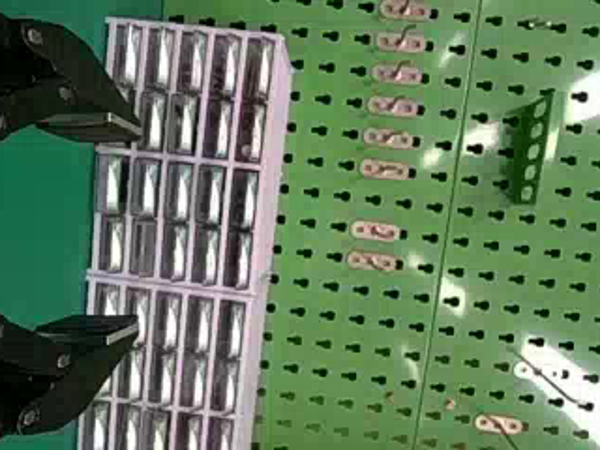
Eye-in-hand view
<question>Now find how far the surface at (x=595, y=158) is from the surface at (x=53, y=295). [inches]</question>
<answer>Somewhere around 34.0 in.</answer>
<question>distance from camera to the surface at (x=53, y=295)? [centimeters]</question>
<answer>Looks like 51.5 cm.</answer>
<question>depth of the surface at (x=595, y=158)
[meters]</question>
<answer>0.682 m, roughly.</answer>
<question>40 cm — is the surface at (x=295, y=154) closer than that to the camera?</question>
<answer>No</answer>
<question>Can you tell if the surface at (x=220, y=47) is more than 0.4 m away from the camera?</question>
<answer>Yes</answer>
